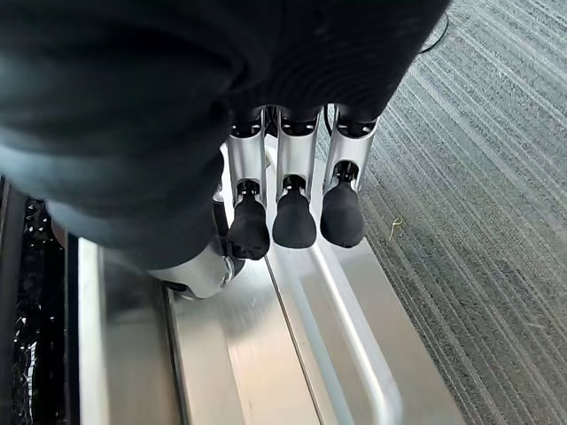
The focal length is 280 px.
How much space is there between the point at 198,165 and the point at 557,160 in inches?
26.00

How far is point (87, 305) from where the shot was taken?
0.167m

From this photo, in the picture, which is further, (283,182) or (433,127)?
(433,127)

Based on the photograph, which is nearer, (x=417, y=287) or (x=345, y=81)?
(x=345, y=81)

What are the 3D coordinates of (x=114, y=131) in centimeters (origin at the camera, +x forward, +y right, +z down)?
(5.1, -2.8, -1.7)

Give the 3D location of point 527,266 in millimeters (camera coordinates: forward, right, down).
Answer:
(474, 440, 68)

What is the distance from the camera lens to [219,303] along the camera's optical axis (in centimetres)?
22.8

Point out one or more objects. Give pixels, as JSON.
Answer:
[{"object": "steel panel", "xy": [354, 291]}]

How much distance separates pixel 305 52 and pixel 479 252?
1.981ft

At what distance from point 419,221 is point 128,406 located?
59.6cm

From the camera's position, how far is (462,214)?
1.788ft

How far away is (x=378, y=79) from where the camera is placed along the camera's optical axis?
6.6 centimetres

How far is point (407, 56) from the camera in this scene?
0.063 metres

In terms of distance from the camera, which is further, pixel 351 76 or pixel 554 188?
pixel 554 188

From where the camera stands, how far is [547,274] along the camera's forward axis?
0.456 meters

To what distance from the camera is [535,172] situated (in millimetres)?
489

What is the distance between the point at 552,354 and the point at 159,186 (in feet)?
2.096

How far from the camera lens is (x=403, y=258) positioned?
0.594m
